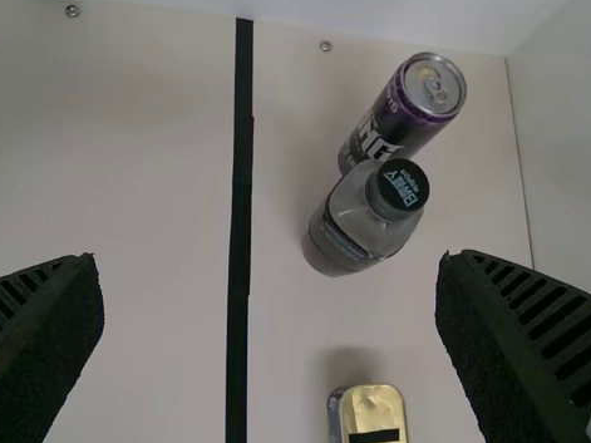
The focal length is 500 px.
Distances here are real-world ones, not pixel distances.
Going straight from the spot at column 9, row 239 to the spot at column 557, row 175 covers 20.4 inches.
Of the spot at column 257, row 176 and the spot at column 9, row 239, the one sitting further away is the spot at column 257, row 176.
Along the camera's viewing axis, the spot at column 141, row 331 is 16.4 inches out.
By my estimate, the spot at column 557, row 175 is 19.5 inches from the camera.
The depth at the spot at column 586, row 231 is 17.9 inches.
